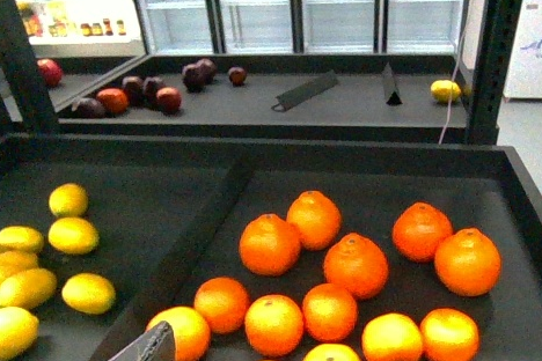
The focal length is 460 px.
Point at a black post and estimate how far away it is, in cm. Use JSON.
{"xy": [493, 49], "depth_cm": 94.6}
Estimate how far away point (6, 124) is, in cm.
118.1
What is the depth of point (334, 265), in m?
0.68
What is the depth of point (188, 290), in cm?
73.9
